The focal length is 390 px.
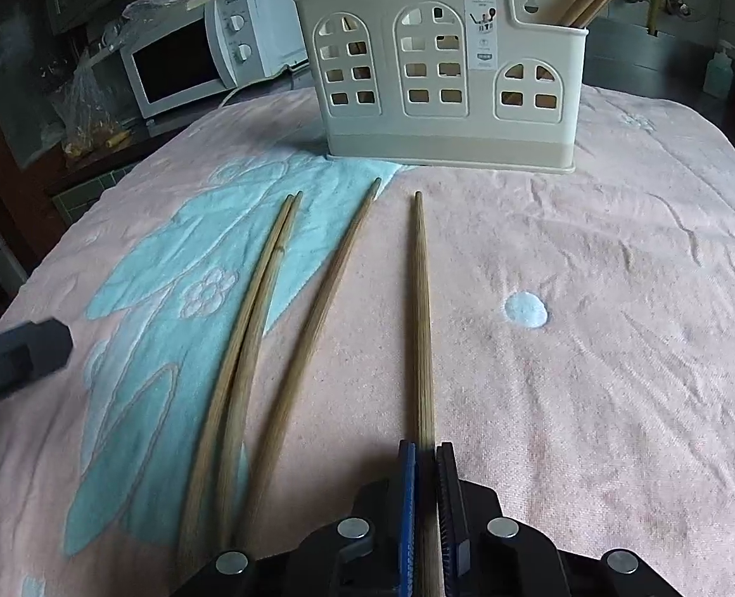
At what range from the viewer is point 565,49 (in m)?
0.182

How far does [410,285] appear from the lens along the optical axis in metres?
0.184

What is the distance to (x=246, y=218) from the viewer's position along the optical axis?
0.265 m

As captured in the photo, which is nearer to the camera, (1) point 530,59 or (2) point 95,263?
(1) point 530,59

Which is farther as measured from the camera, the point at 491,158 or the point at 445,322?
the point at 491,158

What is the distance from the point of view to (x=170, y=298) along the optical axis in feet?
0.725

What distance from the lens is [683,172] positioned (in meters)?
0.234

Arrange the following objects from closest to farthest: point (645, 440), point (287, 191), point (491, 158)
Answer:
point (645, 440) < point (491, 158) < point (287, 191)

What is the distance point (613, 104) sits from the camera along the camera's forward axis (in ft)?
1.196

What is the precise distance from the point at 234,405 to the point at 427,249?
121 millimetres

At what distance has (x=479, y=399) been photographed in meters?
0.135

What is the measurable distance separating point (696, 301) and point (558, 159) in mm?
139

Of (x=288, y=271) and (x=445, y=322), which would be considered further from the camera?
(x=288, y=271)

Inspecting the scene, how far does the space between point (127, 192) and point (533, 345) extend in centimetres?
46.5

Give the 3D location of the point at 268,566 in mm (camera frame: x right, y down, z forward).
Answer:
(-23, 55, 66)

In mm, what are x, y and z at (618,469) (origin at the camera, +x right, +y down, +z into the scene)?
(85, 56, 103)

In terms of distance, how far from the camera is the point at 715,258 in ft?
0.527

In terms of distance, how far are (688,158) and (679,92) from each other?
593mm

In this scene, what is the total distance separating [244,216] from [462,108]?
0.548 feet

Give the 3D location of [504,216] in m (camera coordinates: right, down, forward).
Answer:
(0.076, -0.049, 0.211)

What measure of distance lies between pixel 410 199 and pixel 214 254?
13.0 cm

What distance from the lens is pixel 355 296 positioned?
0.612 ft

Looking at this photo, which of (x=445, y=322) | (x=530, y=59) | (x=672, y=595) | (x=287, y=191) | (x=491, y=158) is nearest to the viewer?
(x=672, y=595)
